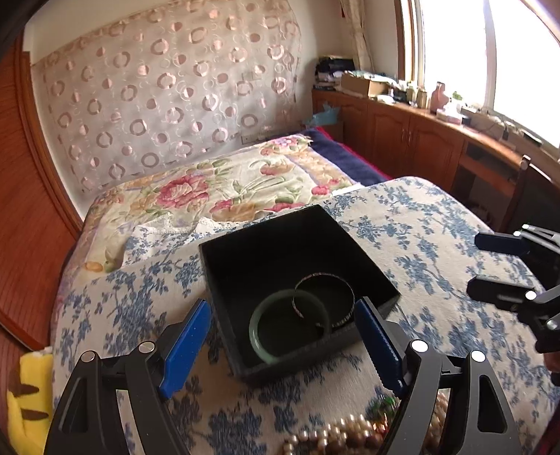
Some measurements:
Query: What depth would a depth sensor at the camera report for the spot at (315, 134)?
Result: I'd estimate 1.319 meters.
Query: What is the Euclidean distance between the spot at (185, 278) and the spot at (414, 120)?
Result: Just about 1.453 meters.
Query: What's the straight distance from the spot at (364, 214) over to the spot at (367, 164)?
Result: About 0.853 meters apart.
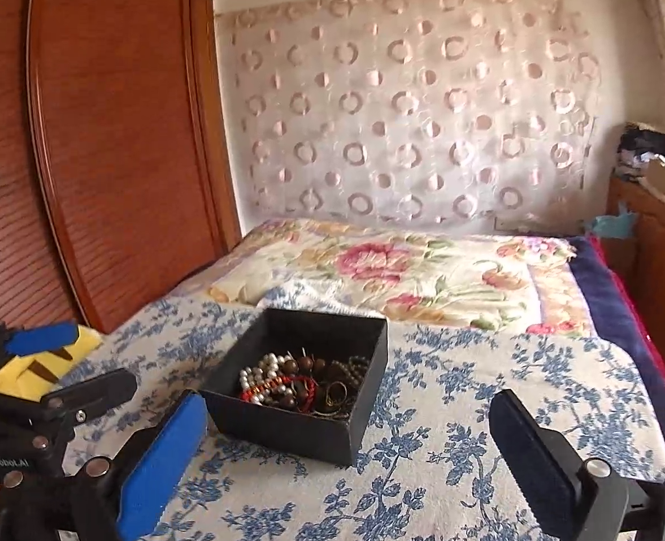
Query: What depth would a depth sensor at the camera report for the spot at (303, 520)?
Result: I'd estimate 0.196 meters.
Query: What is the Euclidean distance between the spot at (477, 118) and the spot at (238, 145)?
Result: Just about 1.559 meters.
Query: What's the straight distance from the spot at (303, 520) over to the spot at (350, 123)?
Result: About 2.086 meters apart.
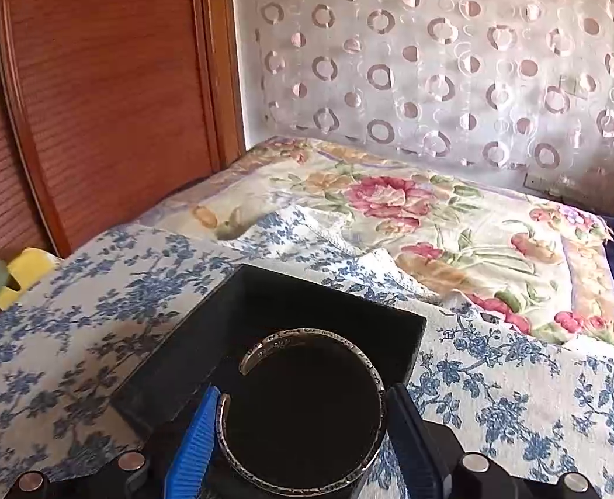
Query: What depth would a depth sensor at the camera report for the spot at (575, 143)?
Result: I'd estimate 1.438 meters.
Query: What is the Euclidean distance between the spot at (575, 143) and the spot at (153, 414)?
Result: Just about 2.062 meters.
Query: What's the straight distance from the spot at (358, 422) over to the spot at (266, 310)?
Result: About 0.139 meters apart.
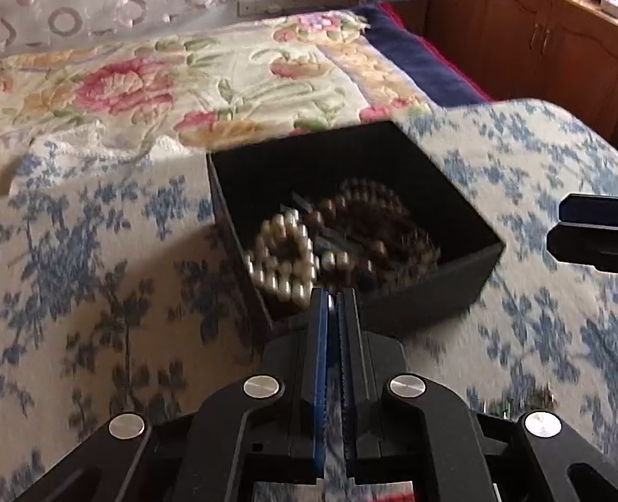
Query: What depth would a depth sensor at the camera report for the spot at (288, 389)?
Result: I'd estimate 0.084 meters.
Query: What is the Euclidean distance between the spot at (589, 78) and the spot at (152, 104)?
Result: Just about 1.311 meters.
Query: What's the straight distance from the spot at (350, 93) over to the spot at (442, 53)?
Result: About 1.013 meters apart.
